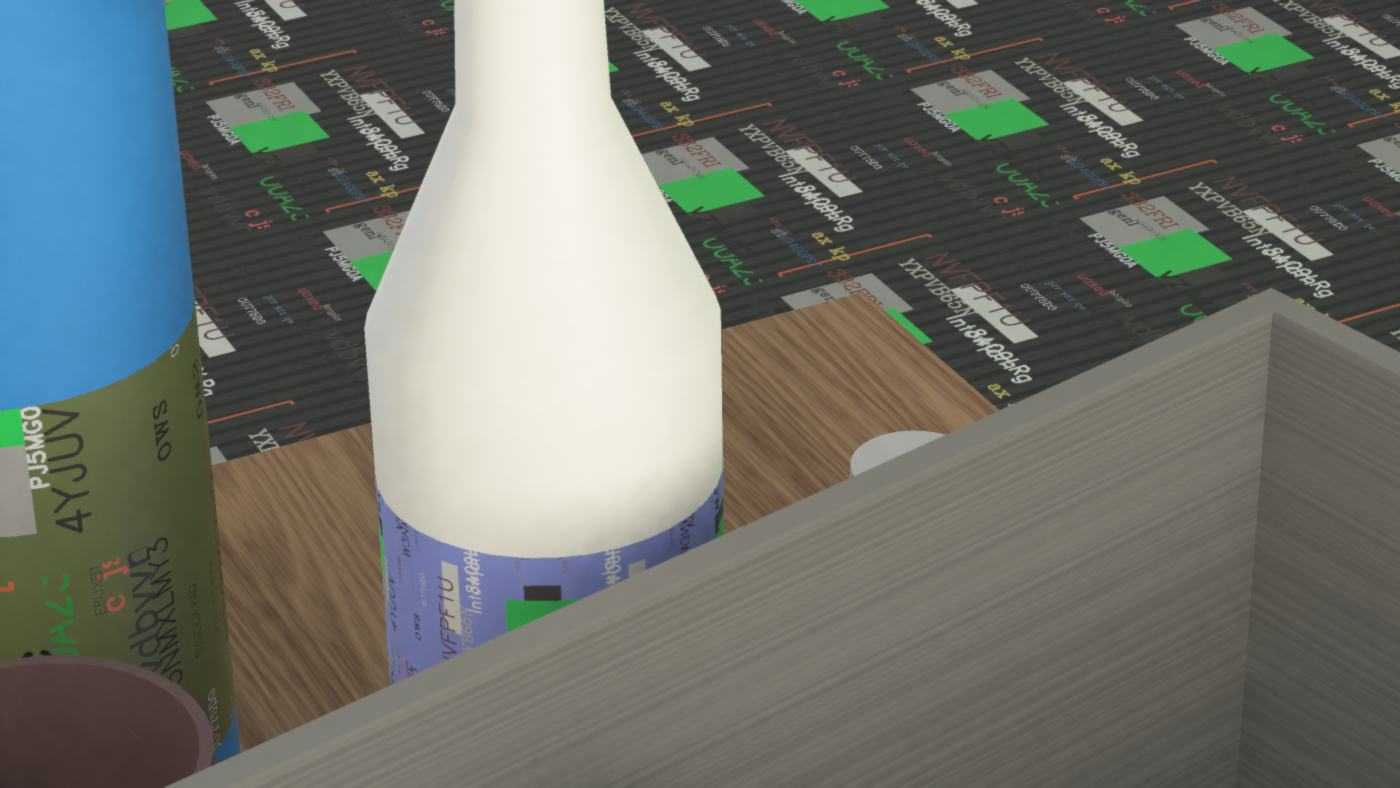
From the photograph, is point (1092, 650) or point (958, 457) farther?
point (1092, 650)

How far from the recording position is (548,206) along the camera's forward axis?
2.353ft

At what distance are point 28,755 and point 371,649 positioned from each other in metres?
0.19

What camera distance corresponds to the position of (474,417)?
0.73 metres

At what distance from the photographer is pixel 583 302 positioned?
721 mm

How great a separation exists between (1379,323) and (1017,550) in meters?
1.67

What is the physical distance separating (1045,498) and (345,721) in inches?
7.00

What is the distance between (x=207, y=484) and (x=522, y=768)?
0.18 meters

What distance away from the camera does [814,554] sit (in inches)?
28.31

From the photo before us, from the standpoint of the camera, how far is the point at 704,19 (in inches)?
111.26

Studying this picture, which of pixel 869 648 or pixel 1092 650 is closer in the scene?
pixel 869 648

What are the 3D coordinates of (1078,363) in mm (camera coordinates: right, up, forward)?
(251, 20, 2347)

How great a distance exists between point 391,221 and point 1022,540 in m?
1.81

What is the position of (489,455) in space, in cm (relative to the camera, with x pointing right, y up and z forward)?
(-4.3, -1.3, 72.9)

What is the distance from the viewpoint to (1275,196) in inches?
100.32

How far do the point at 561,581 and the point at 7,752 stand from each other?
0.462 feet

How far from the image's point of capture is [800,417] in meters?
1.08

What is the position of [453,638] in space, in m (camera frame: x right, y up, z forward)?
(-0.053, -0.052, 0.758)

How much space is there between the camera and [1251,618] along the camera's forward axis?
0.83m

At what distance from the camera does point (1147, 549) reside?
2.596ft
